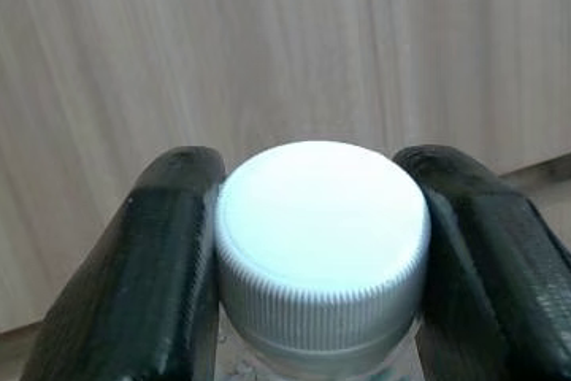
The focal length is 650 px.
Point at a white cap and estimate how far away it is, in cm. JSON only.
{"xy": [322, 223], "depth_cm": 7.8}
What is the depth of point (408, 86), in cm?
24.9
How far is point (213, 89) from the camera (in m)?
0.228
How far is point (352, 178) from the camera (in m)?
0.084
